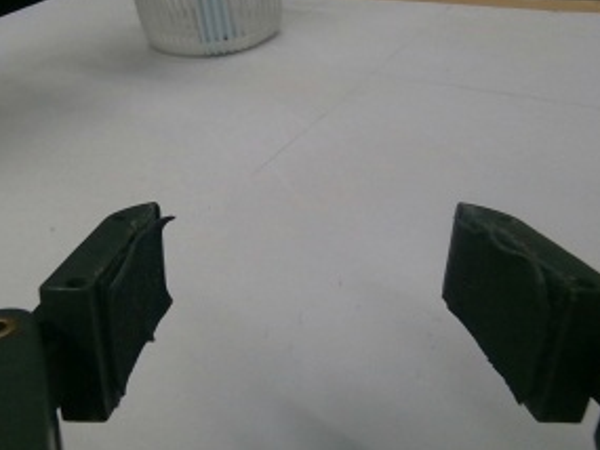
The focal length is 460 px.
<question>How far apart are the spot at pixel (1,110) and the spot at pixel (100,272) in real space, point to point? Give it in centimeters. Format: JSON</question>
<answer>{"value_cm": 33}</answer>
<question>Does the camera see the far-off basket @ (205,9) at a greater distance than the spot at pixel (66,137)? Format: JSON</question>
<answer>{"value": true}</answer>
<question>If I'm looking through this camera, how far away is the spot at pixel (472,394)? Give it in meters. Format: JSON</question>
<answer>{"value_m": 0.14}</answer>
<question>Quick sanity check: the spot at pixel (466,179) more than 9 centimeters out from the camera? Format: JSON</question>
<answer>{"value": true}</answer>
